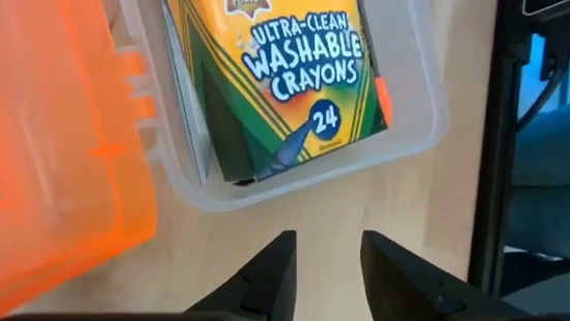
Determine whether the black frame rail at (492, 156) is positioned to the right of the gripper in the frame. yes
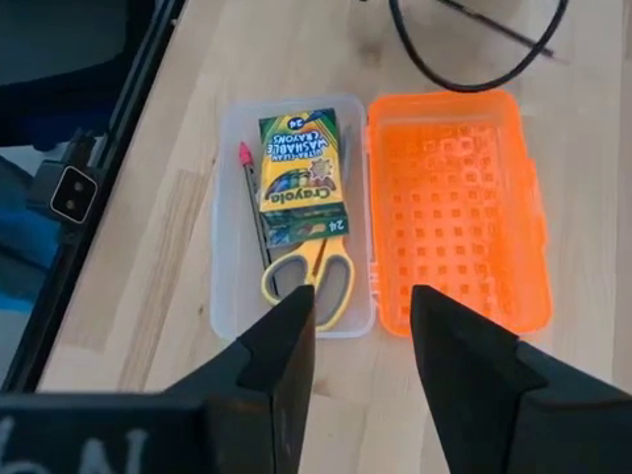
Determine whether the red-tipped pencil at (252, 191) is positioned to the right of the gripper in the frame. no
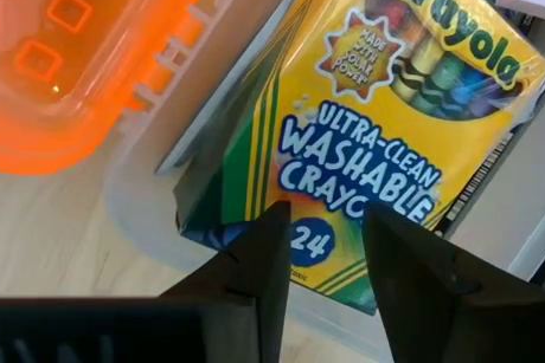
Determine whether the green-and-yellow crayon box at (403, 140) is positioned to the right of the gripper in the frame. yes
